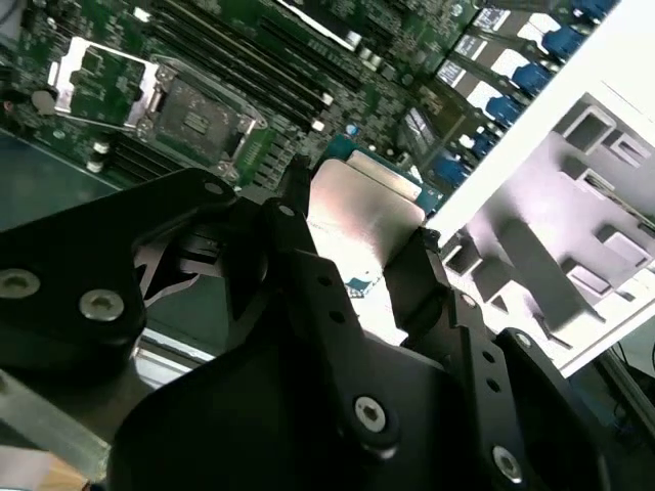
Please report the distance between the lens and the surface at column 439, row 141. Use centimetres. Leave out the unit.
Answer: 24.0
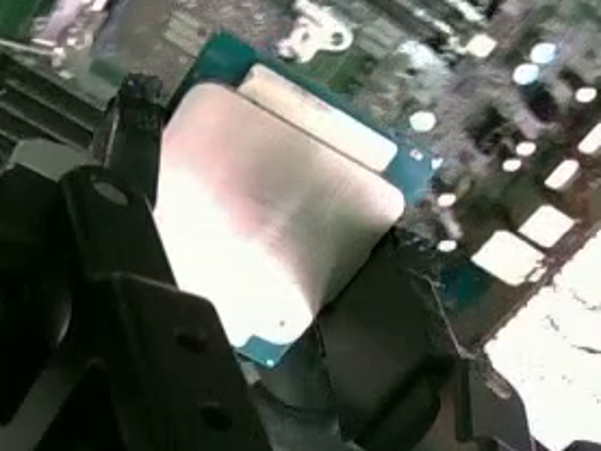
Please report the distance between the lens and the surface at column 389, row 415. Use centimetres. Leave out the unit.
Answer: 13.2
